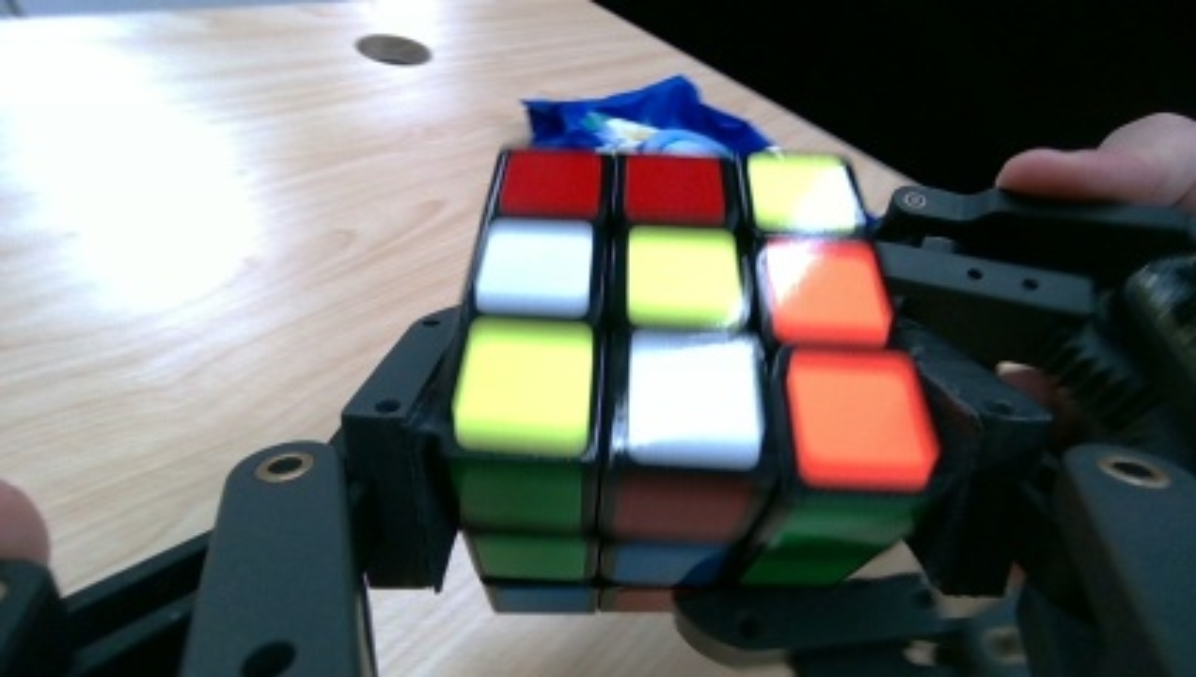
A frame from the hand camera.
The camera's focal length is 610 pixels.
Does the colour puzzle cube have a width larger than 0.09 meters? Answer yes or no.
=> no
